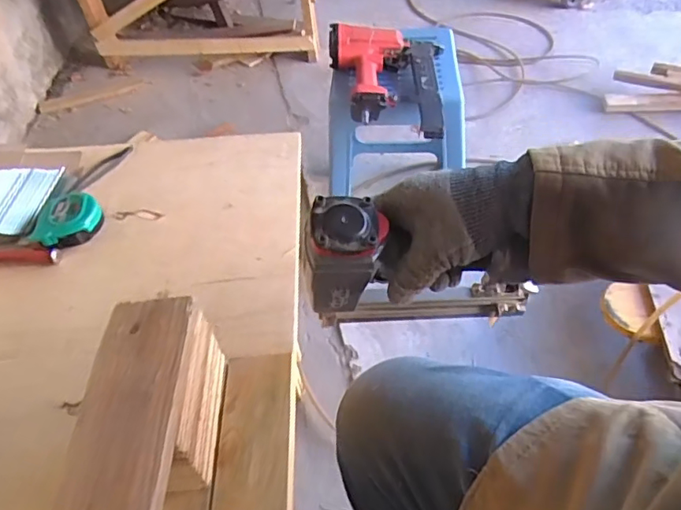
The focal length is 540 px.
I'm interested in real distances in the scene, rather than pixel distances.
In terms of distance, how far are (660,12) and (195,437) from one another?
2.151 metres

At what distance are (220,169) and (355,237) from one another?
38.9cm

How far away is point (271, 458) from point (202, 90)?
5.203ft

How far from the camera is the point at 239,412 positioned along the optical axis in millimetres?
501

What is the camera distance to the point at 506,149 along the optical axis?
5.134 feet

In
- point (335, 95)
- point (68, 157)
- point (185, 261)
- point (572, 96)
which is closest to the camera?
point (185, 261)

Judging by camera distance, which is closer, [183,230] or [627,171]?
[627,171]

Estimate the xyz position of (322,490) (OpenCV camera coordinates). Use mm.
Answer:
(-29, 418, 998)

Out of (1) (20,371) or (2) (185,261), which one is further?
(2) (185,261)

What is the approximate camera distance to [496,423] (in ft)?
1.685

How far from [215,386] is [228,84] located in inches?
59.65

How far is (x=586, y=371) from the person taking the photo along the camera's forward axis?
1.220 metres

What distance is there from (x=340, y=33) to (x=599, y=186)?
811mm

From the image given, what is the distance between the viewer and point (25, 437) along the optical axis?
528mm

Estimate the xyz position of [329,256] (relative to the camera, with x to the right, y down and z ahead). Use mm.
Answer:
(-8, 1, 403)

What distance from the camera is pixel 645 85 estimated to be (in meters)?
1.552

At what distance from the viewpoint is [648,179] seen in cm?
36.0

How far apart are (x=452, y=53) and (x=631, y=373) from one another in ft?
2.449

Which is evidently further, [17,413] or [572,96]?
[572,96]

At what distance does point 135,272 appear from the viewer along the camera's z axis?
25.15 inches

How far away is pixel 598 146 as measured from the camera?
383mm

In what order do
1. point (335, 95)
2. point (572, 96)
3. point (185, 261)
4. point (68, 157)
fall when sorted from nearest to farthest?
1. point (185, 261)
2. point (68, 157)
3. point (335, 95)
4. point (572, 96)

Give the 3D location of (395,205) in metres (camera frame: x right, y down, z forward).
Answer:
(0.044, -0.040, 0.428)
